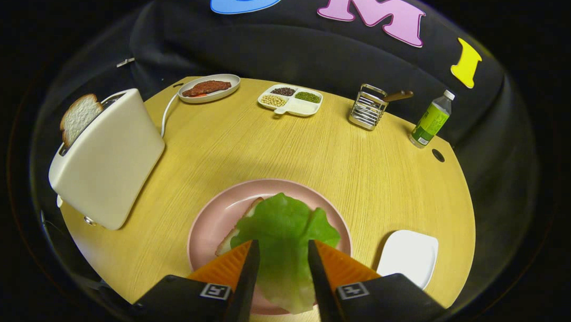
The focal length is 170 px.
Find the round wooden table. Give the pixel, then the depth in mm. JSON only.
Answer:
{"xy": [272, 146], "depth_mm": 321}

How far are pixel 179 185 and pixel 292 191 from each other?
0.601 ft

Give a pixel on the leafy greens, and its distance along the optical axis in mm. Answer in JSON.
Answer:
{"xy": [282, 231], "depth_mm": 164}

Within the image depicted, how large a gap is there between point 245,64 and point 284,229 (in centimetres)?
65.3

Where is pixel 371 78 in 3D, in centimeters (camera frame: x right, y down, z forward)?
(29.7, -33.7, 48.7)

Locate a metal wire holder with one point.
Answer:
(368,106)

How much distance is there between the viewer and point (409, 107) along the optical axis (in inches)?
20.32

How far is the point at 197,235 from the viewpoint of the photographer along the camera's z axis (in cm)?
16.7

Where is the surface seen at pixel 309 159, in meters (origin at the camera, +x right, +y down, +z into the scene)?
(0.042, -0.004, 0.309)

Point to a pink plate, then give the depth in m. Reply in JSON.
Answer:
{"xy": [213, 215], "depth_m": 0.193}

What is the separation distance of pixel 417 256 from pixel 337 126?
0.36 m

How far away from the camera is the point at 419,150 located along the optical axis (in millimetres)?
385

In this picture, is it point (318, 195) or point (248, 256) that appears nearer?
point (248, 256)

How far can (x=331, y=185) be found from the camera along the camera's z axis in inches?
10.80

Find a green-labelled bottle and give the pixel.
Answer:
(431,120)

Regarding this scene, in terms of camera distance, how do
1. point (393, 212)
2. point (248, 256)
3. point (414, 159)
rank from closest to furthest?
1. point (248, 256)
2. point (393, 212)
3. point (414, 159)

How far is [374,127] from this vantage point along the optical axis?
389mm

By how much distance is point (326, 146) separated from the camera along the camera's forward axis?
33.8cm

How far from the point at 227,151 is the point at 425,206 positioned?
1.365 feet

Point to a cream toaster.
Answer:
(113,157)

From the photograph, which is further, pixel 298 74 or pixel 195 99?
pixel 298 74

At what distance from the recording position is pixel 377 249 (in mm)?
200

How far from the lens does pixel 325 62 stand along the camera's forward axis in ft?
1.60
